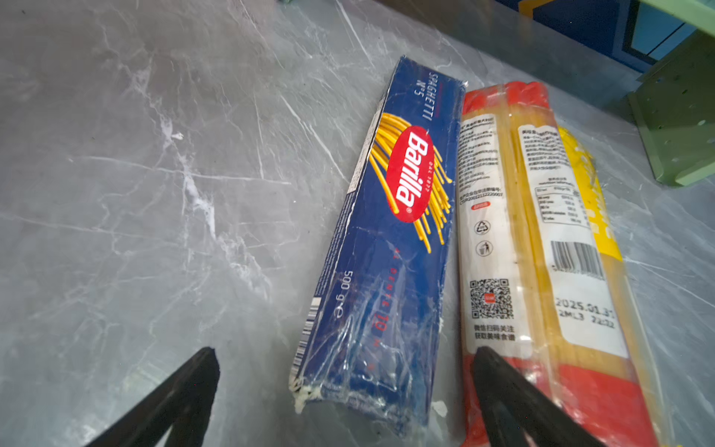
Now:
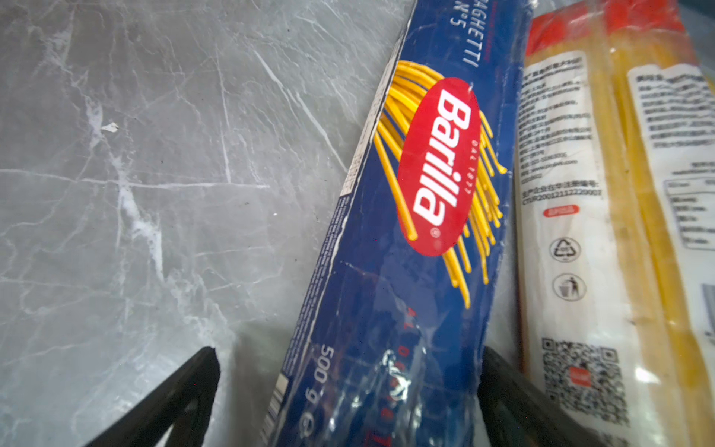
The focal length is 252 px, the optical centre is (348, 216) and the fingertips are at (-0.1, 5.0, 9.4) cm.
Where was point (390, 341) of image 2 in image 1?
[386, 265]
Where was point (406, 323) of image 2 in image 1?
[394, 256]
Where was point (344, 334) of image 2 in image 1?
[358, 264]
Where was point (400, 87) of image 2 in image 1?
[384, 128]
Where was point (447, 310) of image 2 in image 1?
[416, 251]
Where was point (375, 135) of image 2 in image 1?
[370, 156]
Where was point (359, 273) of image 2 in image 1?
[365, 231]
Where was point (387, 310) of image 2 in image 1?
[383, 250]
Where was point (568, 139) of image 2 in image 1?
[485, 164]
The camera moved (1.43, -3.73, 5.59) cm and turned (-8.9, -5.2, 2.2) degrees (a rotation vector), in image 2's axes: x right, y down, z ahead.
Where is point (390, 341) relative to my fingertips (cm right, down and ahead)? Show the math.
In image 1: (386, 265)
Lens distortion: small
With the camera's turn undone = (386, 265) rotated by (8.9, 5.2, -2.2) degrees = (410, 224)
Disparity in y = 224 − 341 = -117 px
Pixels from centre = 224 − 216 = 8 px
Depth = (focal length × move down − pixels from centre × move ahead) ÷ disparity = (252 × (-3.73) − 8 × 5.59) ÷ (-117) = (-939.96 − 44.72) ÷ (-117) = -984.68 ÷ (-117) = 8.4 cm
Right of the camera ≈ 1.4 cm
Down from the camera ≈ 3.9 cm
Offset = (right, down, depth) − fingertips = (1.4, 3.9, 8.4) − (-0.1, 5.0, 9.4) = (1.5, -1.1, -1.0) cm
Is that point where the fingertips would close? maybe
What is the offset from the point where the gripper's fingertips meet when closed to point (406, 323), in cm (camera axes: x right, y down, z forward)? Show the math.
In image 1: (394, 256)
Lens distortion: small
With the camera's turn undone = (394, 256) rotated by (8.9, 5.2, -2.2) degrees = (418, 215)
Disparity in y = 215 − 323 = -108 px
Pixels from centre = 215 − 216 = -1 px
Depth = (focal length × move down − pixels from centre × move ahead) ÷ disparity = (252 × (-3.73) − (-1) × 5.59) ÷ (-108) = (-939.96 − (-5.59)) ÷ (-108) = -934.37 ÷ (-108) = 8.7 cm
Right of the camera ≈ 2.0 cm
Down from the camera ≈ 3.5 cm
Offset = (right, down, depth) − fingertips = (2.0, 3.5, 8.7) − (-0.1, 5.0, 9.4) = (2.1, -1.5, -0.7) cm
Is that point where the fingertips would close? maybe
